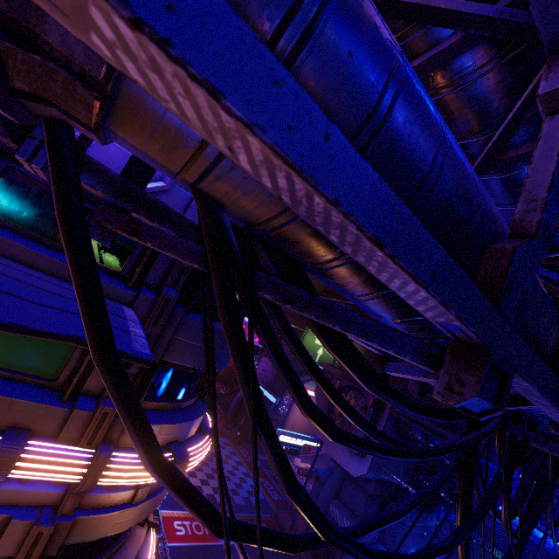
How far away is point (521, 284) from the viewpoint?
1.63 m

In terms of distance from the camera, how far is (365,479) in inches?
833

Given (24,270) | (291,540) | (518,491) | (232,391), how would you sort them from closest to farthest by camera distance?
(291,540), (24,270), (518,491), (232,391)

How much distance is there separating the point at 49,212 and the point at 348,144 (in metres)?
8.19

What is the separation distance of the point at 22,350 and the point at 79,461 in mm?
2881

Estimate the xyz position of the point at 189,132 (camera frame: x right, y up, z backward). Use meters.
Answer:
(-0.38, 0.62, -1.18)

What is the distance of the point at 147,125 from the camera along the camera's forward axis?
1198 mm

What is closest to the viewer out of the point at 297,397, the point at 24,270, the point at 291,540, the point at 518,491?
the point at 297,397

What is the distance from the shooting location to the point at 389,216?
931mm

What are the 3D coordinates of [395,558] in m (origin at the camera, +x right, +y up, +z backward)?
(1.19, -2.86, -2.87)

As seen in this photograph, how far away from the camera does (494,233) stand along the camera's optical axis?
1.95 m

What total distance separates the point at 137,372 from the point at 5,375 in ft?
8.78

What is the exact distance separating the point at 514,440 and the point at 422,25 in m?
5.52

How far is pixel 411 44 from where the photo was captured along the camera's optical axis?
2760 millimetres

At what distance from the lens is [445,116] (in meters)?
3.30

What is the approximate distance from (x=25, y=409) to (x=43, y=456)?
1076 millimetres

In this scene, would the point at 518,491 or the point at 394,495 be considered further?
the point at 394,495

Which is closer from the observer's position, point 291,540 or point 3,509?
point 291,540

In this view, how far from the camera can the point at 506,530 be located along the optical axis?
455 centimetres

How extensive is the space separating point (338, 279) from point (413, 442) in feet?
76.5

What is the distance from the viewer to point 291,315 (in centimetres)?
3881

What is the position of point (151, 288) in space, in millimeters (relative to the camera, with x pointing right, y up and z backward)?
(-3498, -251, -7641)

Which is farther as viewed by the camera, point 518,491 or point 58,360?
point 58,360
